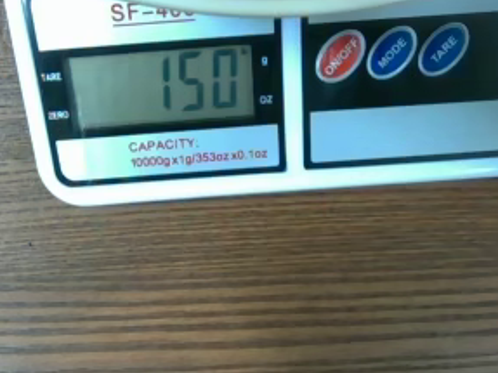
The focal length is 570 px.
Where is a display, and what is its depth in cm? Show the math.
Position in the image: (167, 85)
Opposite edges: (72, 94), (252, 80)
Size in pixels = sqrt((252 - 72)**2 + (94 - 80)**2) = 181 px
Real size ~ 5.1 cm
Depth = focal length * real size / size in pixels = 570 * 5.1 / 181 = 16.1 cm
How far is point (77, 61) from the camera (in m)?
0.155
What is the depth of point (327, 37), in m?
0.155
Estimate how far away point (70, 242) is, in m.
0.189
